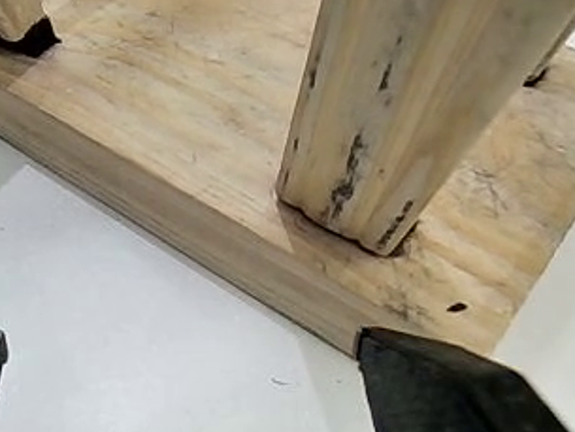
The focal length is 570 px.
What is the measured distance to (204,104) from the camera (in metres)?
0.189

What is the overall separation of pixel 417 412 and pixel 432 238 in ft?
0.271

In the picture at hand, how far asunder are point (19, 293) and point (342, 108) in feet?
0.357

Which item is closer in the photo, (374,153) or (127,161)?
(374,153)

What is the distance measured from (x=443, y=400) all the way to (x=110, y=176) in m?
0.136

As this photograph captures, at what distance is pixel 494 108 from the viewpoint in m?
0.114

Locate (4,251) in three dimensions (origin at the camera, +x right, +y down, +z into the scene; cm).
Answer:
(-9.1, 1.1, 17.4)

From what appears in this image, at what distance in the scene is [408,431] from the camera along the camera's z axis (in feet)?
0.273

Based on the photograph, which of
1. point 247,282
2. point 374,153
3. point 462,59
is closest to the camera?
point 462,59

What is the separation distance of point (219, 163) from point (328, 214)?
0.128 feet

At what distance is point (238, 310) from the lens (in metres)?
0.169

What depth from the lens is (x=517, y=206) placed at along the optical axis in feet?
0.540

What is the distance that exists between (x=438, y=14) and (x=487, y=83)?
15 mm

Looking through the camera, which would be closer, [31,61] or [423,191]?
[423,191]

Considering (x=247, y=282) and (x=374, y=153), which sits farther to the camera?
(x=247, y=282)

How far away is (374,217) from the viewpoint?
144mm

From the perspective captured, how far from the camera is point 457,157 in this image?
0.125 meters

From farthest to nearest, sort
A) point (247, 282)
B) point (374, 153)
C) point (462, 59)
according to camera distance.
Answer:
point (247, 282) > point (374, 153) > point (462, 59)

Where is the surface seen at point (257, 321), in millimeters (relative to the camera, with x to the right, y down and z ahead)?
(-9, 31, 167)

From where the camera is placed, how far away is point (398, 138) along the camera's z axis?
0.408ft

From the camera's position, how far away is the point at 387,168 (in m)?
0.132

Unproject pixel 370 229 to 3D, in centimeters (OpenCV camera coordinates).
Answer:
(2.0, 0.4, 14.8)

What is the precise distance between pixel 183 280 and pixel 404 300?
0.066 m
